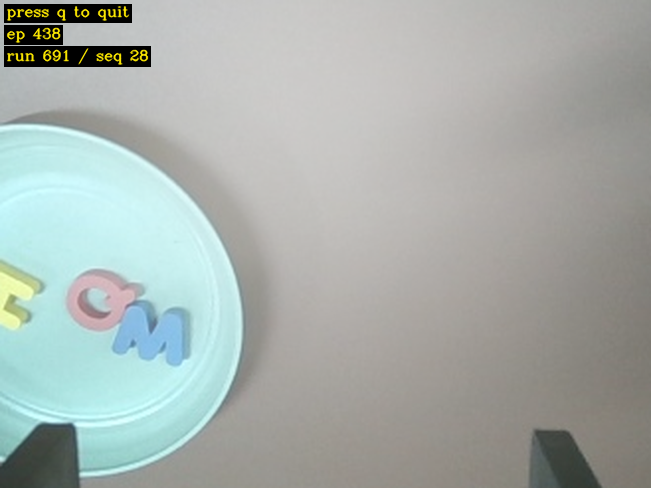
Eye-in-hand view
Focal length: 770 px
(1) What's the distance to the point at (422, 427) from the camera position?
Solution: 439 mm.
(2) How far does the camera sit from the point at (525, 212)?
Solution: 389 mm.
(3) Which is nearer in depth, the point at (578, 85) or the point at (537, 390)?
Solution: The point at (578, 85).
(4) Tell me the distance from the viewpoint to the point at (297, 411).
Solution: 442 mm.
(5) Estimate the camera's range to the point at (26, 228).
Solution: 411 mm.
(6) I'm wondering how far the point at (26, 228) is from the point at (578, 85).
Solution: 293 mm.
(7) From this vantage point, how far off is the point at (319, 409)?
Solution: 441 mm.
